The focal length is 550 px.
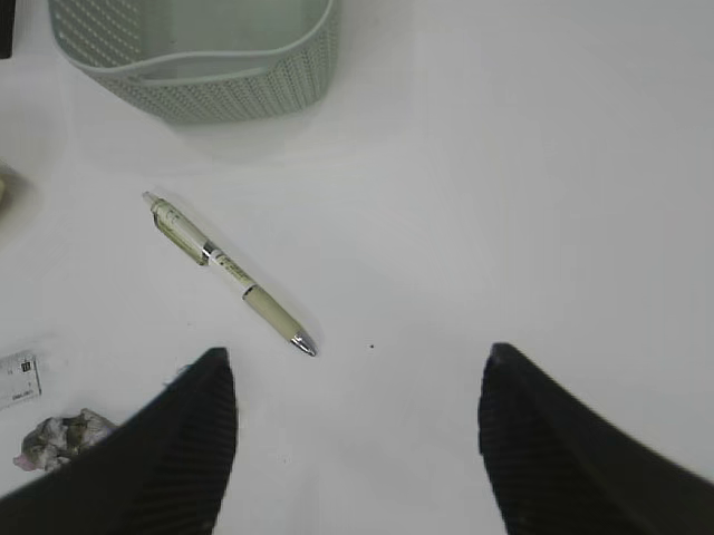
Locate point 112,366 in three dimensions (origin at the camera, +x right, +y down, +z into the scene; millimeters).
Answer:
(-147, 71, 328)

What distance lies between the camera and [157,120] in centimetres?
36.2

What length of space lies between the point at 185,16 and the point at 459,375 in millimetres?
296

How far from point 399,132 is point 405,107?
1.7 cm

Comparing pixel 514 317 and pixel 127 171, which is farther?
pixel 127 171

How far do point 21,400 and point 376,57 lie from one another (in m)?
0.300

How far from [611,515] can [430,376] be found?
0.255 meters

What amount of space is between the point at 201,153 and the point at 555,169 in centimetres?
22.3

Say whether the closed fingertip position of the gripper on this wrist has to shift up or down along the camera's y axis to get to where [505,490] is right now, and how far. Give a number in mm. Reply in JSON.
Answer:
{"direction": "down", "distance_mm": 21}

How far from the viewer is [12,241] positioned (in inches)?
13.79

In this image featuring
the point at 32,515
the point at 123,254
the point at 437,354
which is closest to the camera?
the point at 32,515

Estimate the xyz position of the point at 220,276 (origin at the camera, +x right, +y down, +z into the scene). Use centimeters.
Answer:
(-8.4, 1.8, 33.0)

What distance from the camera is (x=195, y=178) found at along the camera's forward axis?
0.352 metres

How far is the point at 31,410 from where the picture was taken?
1.068ft

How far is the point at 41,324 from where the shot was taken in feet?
1.104

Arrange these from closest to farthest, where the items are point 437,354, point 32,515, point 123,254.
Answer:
point 32,515
point 437,354
point 123,254

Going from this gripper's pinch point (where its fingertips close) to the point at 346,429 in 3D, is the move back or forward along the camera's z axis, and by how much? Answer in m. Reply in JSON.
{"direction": "forward", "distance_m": 0.191}

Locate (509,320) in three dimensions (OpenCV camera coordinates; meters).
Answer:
(0.087, 0.043, 0.319)

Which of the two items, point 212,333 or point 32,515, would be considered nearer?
point 32,515

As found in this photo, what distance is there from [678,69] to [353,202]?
0.220m

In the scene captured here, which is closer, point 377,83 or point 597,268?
point 597,268

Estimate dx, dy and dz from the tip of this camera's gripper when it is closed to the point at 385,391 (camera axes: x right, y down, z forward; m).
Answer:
(0.016, 0.058, 0.194)

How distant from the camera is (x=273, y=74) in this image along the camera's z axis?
28.5 cm

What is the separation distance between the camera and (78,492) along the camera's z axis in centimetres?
6.9

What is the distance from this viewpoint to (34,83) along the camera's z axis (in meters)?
0.376

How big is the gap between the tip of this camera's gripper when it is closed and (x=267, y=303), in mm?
207

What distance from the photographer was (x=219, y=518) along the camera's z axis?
0.306 m
